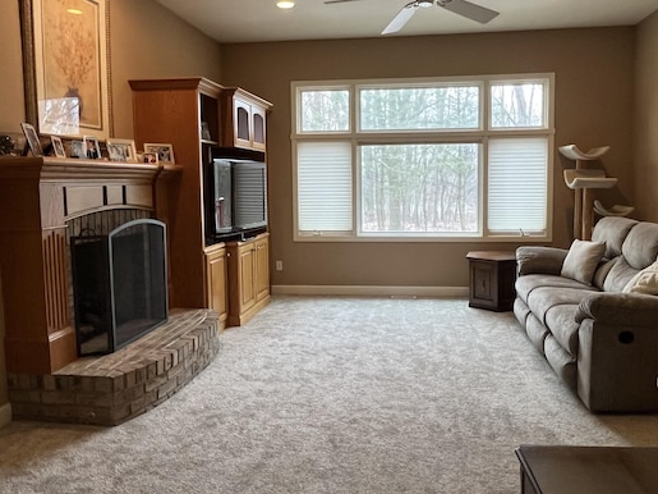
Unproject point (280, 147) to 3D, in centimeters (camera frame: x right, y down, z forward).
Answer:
(-57, -117, 614)

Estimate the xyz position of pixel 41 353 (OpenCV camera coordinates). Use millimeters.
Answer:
(-1628, 602, 3081)

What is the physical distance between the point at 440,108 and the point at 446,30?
83 cm

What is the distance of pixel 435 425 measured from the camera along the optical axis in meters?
2.89

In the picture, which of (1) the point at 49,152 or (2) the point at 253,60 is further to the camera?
(2) the point at 253,60

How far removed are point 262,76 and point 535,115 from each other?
3.16m

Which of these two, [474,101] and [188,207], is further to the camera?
[474,101]

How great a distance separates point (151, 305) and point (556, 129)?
450 centimetres

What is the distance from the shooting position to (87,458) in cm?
267

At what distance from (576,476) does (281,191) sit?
511 cm

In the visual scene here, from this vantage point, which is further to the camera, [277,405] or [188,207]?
[188,207]

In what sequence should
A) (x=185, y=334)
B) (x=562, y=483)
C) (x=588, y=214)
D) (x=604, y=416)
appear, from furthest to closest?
1. (x=588, y=214)
2. (x=185, y=334)
3. (x=604, y=416)
4. (x=562, y=483)

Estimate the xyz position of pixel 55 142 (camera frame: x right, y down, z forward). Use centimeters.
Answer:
(-163, -63, 319)

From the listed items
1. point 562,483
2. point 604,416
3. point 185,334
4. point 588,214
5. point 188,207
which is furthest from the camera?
point 588,214

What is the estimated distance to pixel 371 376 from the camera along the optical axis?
11.9ft

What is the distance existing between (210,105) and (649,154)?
439 cm

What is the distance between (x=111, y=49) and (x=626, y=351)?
411cm

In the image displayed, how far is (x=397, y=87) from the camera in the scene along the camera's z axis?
5863mm

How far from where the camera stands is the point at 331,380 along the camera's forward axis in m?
3.57

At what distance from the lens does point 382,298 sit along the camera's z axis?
19.5 feet

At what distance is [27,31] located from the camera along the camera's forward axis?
3.14 meters

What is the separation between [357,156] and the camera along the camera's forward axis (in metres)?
6.01

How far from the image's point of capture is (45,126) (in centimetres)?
331
